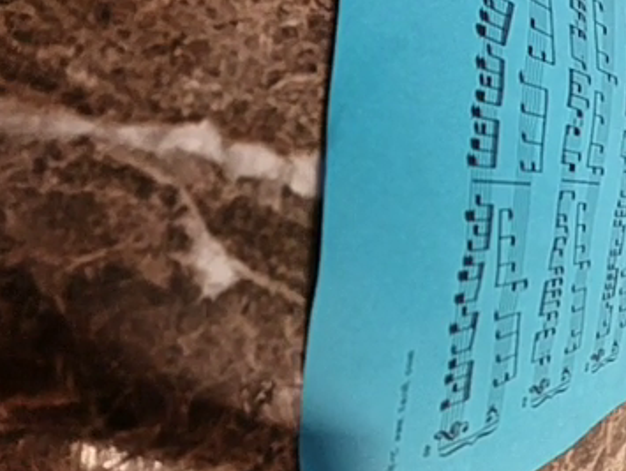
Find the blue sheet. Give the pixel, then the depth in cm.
[558, 126], 13 centimeters
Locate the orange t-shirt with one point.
There isn't an orange t-shirt in this view.
